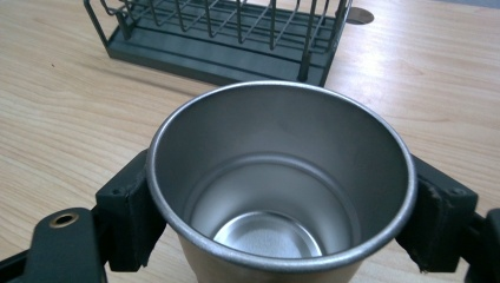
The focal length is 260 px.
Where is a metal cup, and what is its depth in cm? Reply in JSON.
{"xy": [282, 179], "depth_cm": 11.9}
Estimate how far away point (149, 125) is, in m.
0.218
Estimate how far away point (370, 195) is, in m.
0.083
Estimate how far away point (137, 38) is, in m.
0.269
